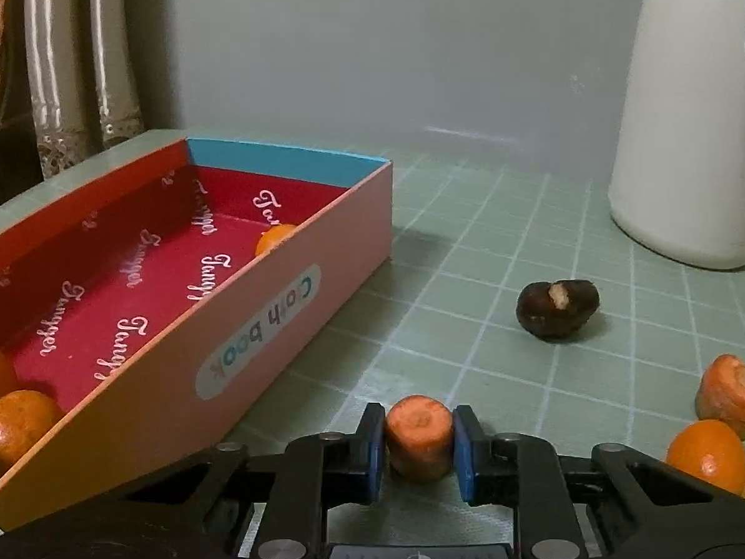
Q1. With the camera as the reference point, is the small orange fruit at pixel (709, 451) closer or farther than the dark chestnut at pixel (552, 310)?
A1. Closer

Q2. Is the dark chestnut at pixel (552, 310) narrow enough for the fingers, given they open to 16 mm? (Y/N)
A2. N

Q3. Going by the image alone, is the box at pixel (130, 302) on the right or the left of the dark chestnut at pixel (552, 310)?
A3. Left

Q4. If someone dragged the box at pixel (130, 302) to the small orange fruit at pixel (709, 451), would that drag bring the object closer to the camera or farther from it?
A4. Closer

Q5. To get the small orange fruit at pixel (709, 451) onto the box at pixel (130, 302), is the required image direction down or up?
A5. Up

